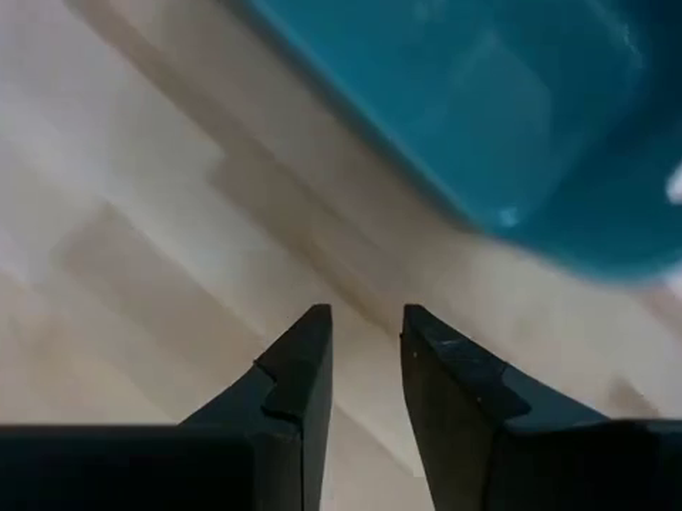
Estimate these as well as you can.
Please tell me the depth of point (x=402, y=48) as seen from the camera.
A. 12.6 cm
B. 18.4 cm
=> B. 18.4 cm
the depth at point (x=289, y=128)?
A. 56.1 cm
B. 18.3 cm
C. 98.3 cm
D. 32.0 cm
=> B. 18.3 cm
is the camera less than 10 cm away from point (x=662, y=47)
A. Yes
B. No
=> B. No
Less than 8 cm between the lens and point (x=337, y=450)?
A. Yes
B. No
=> B. No
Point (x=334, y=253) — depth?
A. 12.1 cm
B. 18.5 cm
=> B. 18.5 cm
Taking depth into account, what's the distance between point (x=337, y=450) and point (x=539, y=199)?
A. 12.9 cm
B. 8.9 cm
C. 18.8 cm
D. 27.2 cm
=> A. 12.9 cm
